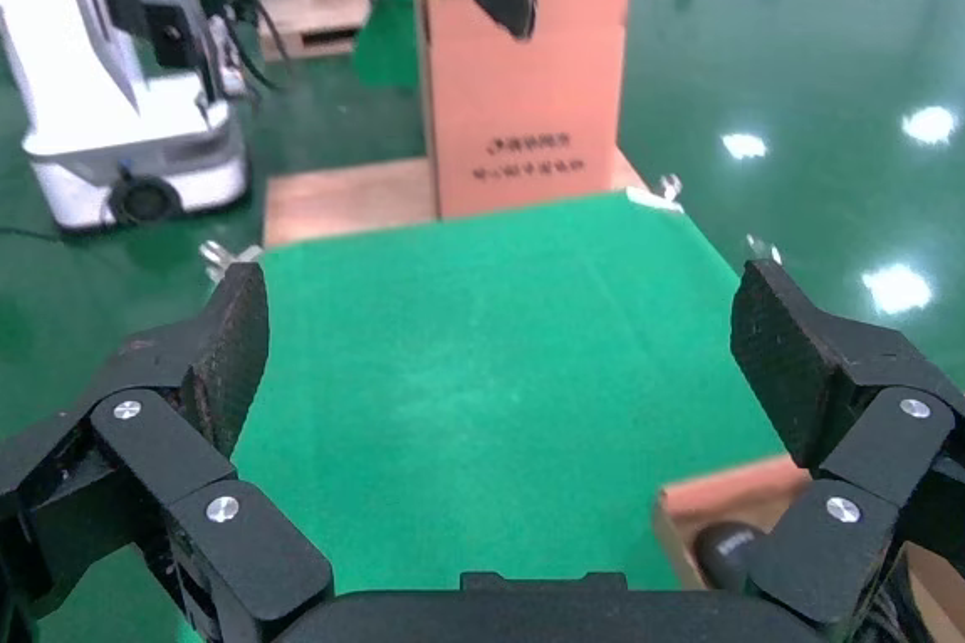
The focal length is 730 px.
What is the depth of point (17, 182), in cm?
230.6
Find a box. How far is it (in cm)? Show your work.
Location: (519, 96)
Edges: (421, 78), (623, 58)
Span in pixels = √((623 − 421)² + (78 − 58)²) = 203 px
True span ≈ 38.9 cm
Depth = focal length × true span / span in pixels = 730 × 38.9 / 203 = 139.9 cm
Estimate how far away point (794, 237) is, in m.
1.805
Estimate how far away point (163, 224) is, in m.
2.079
